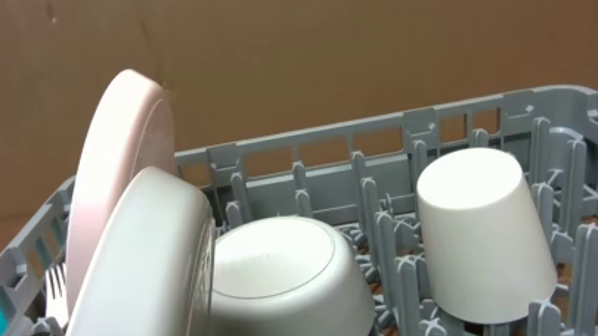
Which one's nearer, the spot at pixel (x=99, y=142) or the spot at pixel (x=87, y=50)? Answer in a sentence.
The nearer one is the spot at pixel (x=99, y=142).
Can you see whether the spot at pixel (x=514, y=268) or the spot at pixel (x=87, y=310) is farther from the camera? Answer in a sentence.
My answer is the spot at pixel (x=514, y=268).
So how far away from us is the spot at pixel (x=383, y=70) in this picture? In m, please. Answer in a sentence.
It's roughly 0.590 m from the lens.
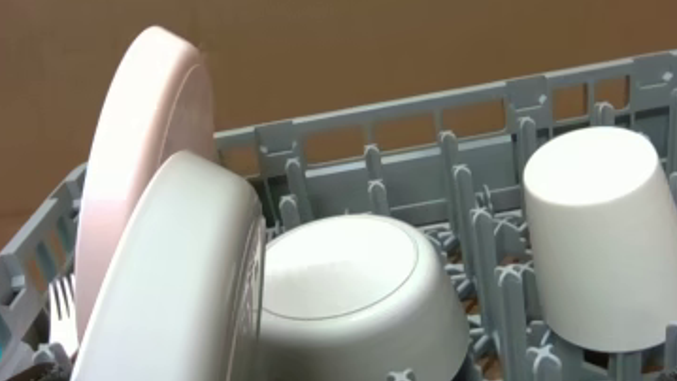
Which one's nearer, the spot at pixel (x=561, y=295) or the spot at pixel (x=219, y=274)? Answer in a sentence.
The nearer one is the spot at pixel (x=219, y=274).
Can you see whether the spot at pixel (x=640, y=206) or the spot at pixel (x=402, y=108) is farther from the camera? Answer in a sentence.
My answer is the spot at pixel (x=402, y=108).
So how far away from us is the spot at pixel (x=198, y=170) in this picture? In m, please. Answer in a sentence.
It's roughly 0.140 m from the lens.
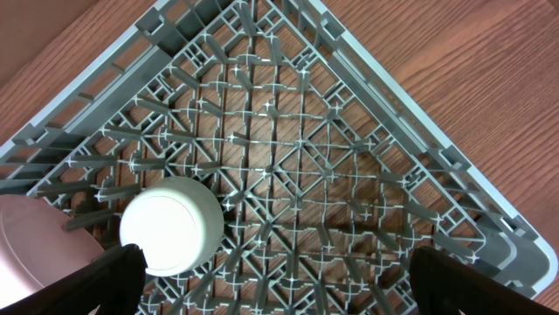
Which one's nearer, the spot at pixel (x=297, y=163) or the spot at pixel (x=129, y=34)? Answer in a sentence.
The nearer one is the spot at pixel (x=129, y=34).
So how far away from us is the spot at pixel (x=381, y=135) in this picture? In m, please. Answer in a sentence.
It's roughly 0.379 m from the lens.
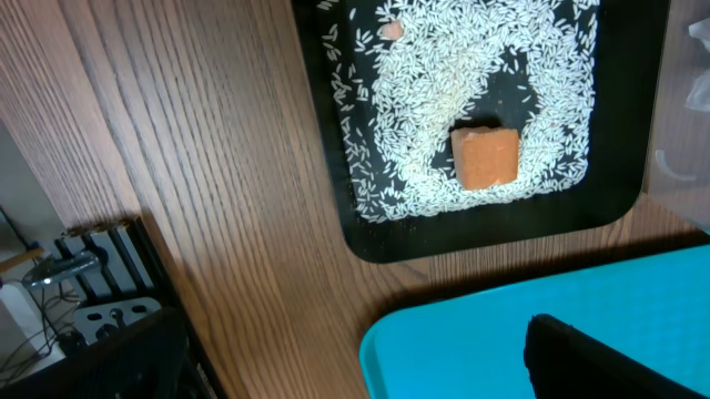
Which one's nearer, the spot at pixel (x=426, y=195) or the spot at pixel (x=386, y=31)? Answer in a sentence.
The nearer one is the spot at pixel (x=386, y=31).
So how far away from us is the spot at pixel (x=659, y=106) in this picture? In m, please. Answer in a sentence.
It's roughly 0.238 m from the lens.
